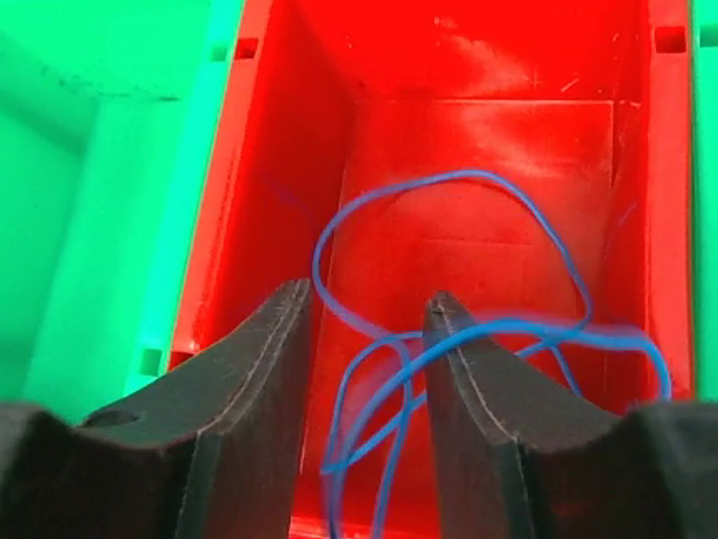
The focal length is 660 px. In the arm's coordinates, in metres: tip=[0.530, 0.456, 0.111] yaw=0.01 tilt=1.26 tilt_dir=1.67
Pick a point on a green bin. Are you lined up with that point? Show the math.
Green bin: pixel (15, 257)
Spot straight below the gripper: (426, 359)
Gap right in the picture: about -0.156 m
Gap up in the picture: about 0.041 m
Picture right, in the arm's axes = (cos(yaw), sin(yaw)) = (cos(0.01), sin(0.01)) = (1.000, 0.010)
Picture up, in the arm's axes = (-sin(yaw), cos(yaw)) = (-0.010, 1.000)
Move = gap right * picture right + gap up * picture up = -0.156 * (1.000, 0.010) + 0.041 * (-0.010, 1.000) = (-0.156, 0.039) m
Goal = tip + move = (0.530, 0.456) + (-0.156, 0.039) = (0.374, 0.495) m
Length of the move = sqrt((-0.156)^2 + 0.039^2) = 0.161 m
Lined up (within 0.02 m)? 0.161 >= 0.02, so no
